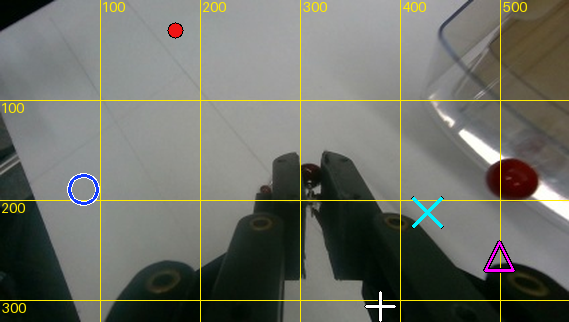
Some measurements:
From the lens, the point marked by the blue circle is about 11.3 inches away.
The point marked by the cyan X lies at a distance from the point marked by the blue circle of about 12.5 inches.
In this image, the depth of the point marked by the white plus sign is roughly 2.5 inches.
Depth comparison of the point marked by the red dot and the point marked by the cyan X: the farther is the point marked by the red dot.
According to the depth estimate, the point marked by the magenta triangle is 8.4 inches from the camera.
